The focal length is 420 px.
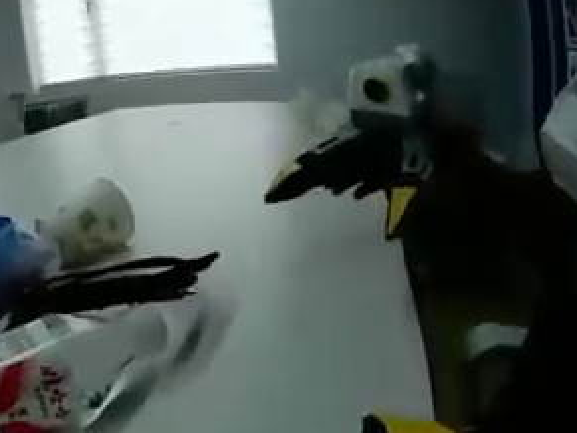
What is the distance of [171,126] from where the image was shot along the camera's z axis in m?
1.243

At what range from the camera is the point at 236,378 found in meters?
0.241

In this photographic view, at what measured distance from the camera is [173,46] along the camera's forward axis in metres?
2.416

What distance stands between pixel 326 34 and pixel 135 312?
2.320 meters

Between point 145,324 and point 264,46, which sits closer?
point 145,324

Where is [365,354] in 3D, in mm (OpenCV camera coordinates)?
(56, 89, 269)

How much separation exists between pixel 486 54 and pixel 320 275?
2.300 meters

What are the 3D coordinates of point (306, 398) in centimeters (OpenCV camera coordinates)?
(1.6, 10.3, 22.9)

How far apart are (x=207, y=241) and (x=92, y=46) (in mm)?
2646

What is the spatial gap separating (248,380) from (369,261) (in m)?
0.193

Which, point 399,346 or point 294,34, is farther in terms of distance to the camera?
point 294,34

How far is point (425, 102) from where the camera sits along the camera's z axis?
0.369 metres

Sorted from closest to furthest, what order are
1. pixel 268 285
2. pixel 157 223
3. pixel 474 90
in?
pixel 268 285 < pixel 157 223 < pixel 474 90

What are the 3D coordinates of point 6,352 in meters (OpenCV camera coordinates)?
(-0.131, 0.068, 0.161)

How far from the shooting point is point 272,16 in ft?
7.403

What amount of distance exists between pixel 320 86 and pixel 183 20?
92.8 centimetres

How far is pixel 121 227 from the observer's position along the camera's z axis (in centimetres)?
39.4

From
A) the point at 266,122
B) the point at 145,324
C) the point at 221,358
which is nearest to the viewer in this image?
the point at 145,324

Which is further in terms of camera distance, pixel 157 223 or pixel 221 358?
pixel 157 223

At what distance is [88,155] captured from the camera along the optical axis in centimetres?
88.0

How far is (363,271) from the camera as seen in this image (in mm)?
378

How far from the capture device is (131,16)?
7.791 feet

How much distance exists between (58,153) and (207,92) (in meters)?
1.657
